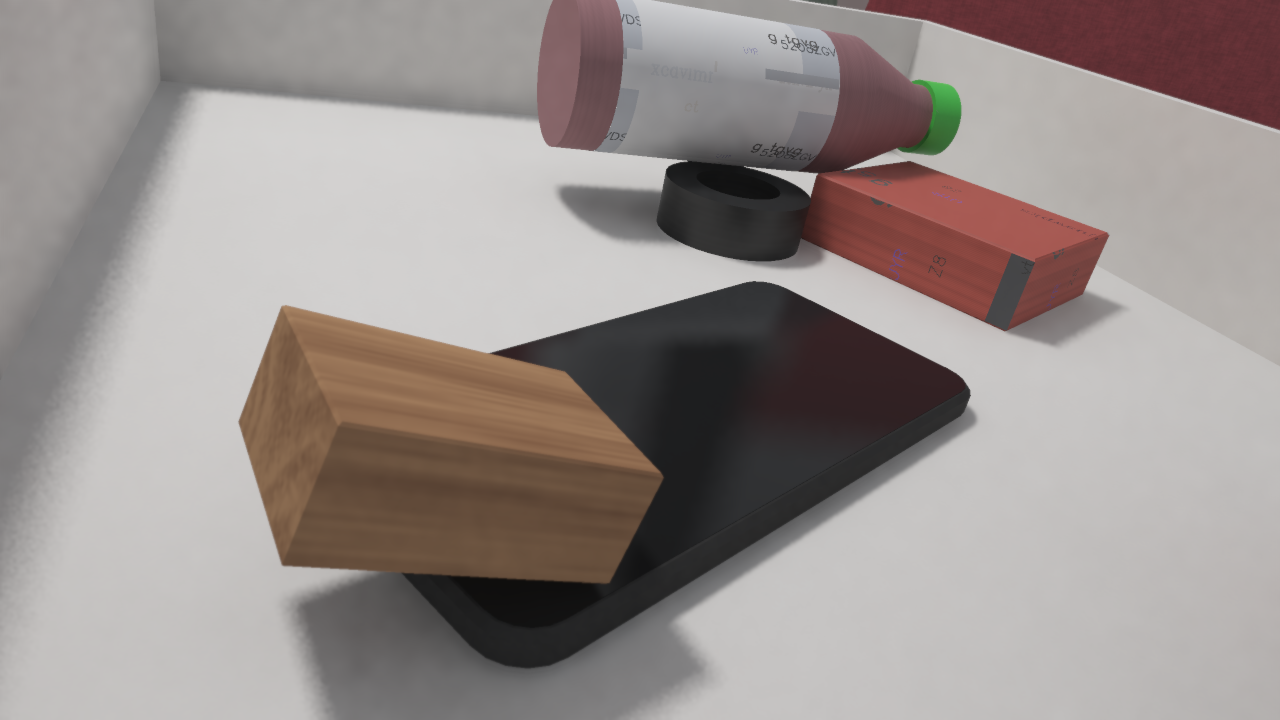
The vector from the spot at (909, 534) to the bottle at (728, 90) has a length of 0.183 meters.
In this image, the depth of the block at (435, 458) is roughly 0.112 meters.
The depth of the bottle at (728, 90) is 0.307 meters.
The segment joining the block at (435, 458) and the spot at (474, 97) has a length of 0.350 meters.
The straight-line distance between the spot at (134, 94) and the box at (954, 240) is 0.300 meters.
